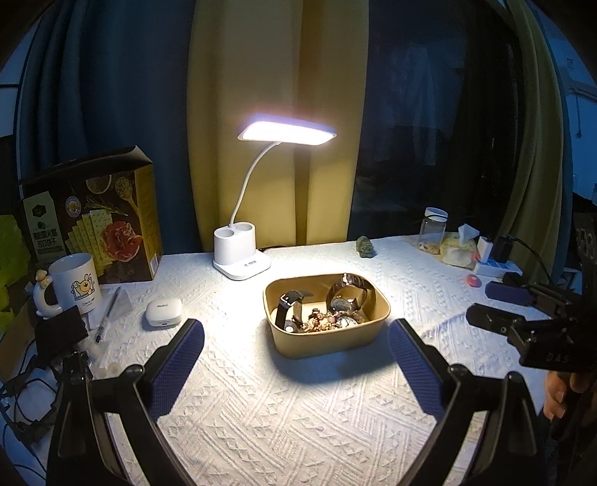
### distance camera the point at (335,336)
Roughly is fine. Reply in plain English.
It's roughly 10 inches from the lens.

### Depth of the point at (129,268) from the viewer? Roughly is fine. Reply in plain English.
That's 14 inches.

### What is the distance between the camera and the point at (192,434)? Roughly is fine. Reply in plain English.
Looks like 6 inches.

